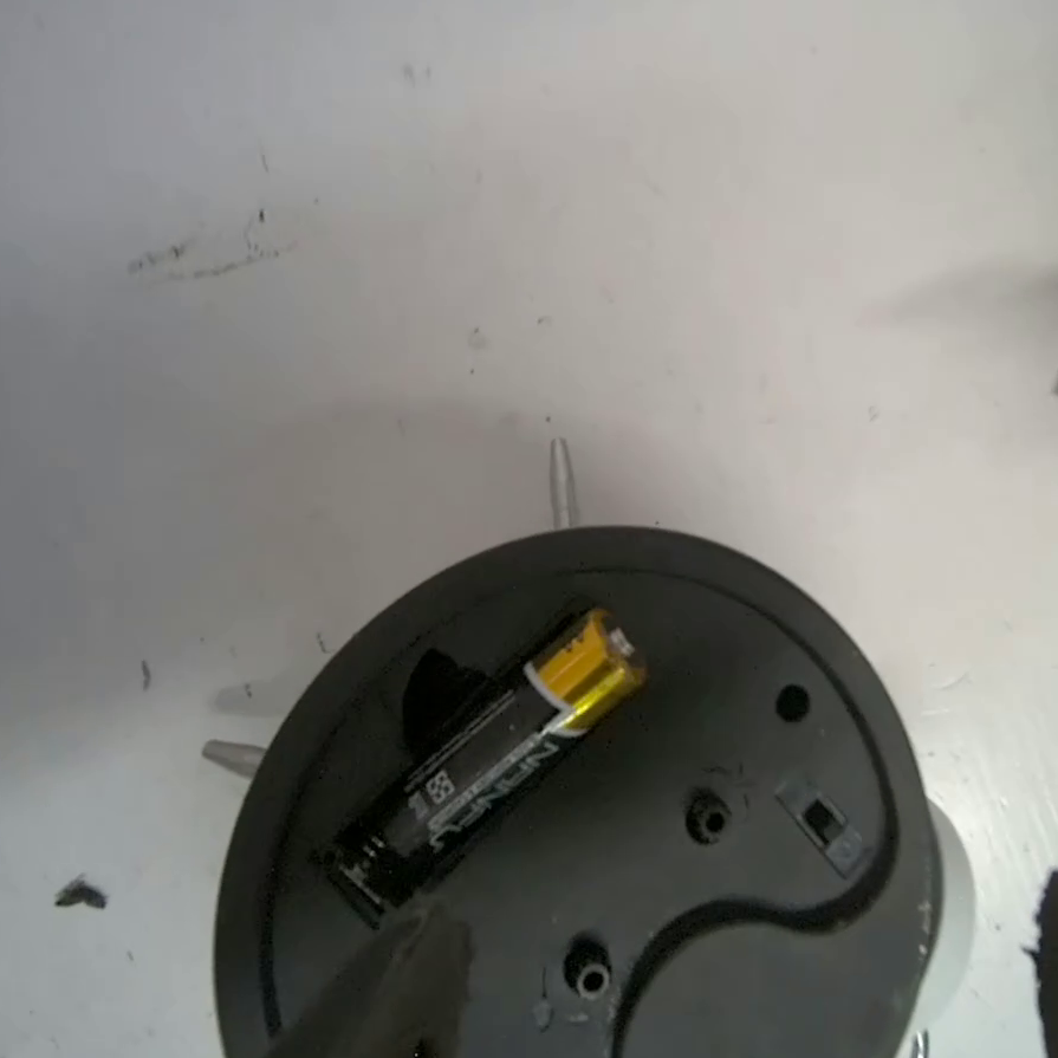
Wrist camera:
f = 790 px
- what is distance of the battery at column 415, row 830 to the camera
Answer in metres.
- 0.13 metres
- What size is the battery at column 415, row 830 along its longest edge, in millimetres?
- 61 millimetres
